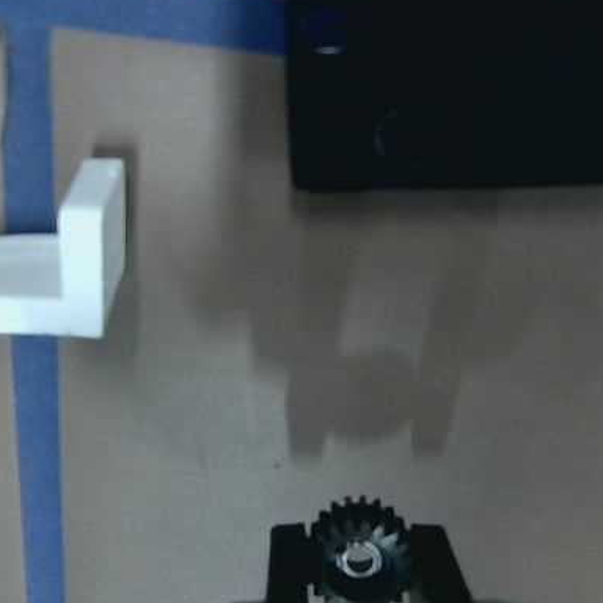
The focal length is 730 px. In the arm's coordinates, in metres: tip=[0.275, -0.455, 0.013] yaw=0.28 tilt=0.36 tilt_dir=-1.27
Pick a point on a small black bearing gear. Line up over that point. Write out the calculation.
Small black bearing gear: pixel (361, 537)
Going straight down, the gripper lands at: (357, 569)
Gap right in the picture ≈ -0.001 m
Gap up in the picture ≈ 0.019 m
Picture right, in the arm's axes = (cos(yaw), sin(yaw)) = (cos(0.28), sin(0.28)) = (0.961, 0.276)
Picture up, in the arm's axes = (-sin(yaw), cos(yaw)) = (-0.276, 0.961)
Move = gap right · picture right + gap up · picture up = -0.001 · (0.961, 0.276) + 0.019 · (-0.276, 0.961) = (-0.006, 0.018) m
Goal = tip + move = (0.275, -0.455) + (-0.006, 0.018) = (0.269, -0.437) m
Distance to move = √((-0.006)² + 0.018²) = 0.019 m
Lined up before the move (within 0.02 m)? 0.019 < 0.02, so yes
